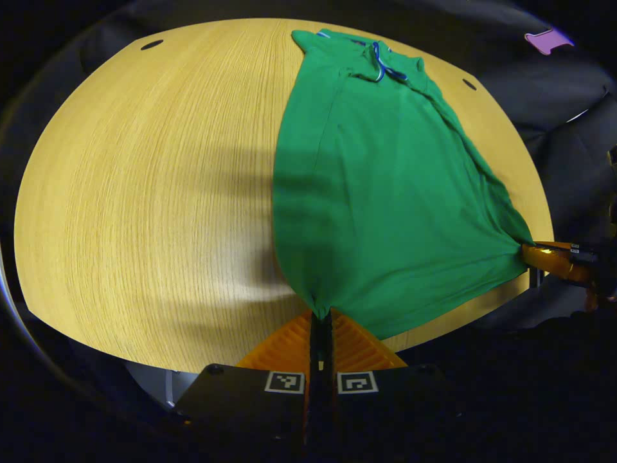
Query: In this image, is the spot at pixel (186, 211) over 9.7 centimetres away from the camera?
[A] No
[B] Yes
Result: B
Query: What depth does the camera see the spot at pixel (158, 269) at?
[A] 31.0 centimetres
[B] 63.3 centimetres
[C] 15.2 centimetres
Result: C
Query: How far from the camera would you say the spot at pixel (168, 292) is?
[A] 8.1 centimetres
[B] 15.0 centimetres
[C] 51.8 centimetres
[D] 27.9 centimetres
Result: B
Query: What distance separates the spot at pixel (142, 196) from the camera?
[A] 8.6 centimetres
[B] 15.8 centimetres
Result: B
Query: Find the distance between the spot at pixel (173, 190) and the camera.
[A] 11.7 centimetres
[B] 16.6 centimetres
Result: B
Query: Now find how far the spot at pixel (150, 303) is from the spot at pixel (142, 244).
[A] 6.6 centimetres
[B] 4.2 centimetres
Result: A
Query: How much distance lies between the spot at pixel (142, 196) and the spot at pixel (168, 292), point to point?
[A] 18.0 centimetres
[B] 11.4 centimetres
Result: B
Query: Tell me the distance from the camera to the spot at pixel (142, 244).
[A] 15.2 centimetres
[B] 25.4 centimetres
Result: A
